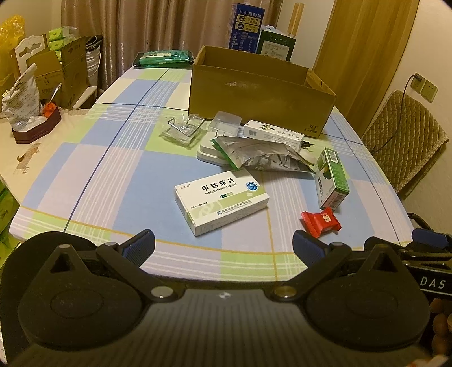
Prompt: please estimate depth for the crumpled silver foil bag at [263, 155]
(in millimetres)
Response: Looks like 313 millimetres.

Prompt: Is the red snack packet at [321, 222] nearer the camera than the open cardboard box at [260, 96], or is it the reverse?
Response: The red snack packet is nearer.

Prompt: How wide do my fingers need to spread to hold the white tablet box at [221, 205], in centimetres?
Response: Around 7.5 centimetres, I'd say.

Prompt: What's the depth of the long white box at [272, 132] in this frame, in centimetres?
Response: 41.1 centimetres from the camera.

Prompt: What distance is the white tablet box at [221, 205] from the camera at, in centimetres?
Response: The camera is 27.6 centimetres from the white tablet box at [221, 205].

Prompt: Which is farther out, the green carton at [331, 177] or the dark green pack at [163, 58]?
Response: Farther: the dark green pack

